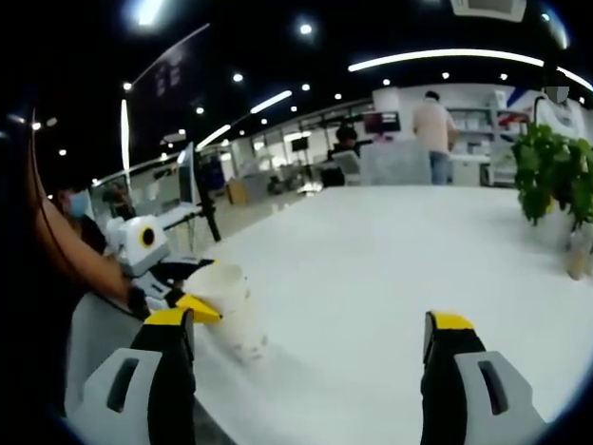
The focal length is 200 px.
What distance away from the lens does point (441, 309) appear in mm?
225

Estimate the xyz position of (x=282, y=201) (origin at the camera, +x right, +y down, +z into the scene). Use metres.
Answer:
(-0.348, -0.540, 5.061)

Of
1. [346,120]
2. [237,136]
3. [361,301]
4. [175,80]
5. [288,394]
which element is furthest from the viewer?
[237,136]

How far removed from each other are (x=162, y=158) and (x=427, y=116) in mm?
6632

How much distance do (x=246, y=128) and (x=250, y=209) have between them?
279.2 cm

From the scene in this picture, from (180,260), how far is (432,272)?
42.8cm

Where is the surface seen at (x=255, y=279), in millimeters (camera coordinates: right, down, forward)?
(-96, 130, 446)

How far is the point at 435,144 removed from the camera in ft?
5.53

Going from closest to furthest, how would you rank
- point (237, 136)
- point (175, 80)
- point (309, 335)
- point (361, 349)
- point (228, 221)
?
point (361, 349) < point (309, 335) < point (175, 80) < point (228, 221) < point (237, 136)

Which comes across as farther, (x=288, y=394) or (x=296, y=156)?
(x=296, y=156)

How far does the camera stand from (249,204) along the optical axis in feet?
17.96

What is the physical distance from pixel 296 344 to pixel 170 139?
236.99 inches

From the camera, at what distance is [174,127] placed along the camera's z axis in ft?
13.27

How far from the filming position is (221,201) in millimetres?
6003

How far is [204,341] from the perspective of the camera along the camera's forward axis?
27.1 centimetres

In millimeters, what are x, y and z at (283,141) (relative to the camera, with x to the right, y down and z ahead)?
(-404, -2452, 5722)

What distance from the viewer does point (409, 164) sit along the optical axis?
38.14 inches

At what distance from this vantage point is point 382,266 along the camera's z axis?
380 mm

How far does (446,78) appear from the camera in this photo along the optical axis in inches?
109.48

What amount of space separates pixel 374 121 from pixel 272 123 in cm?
399.9

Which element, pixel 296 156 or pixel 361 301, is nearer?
pixel 361 301

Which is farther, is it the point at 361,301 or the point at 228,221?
the point at 228,221

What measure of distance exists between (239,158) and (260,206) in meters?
1.96
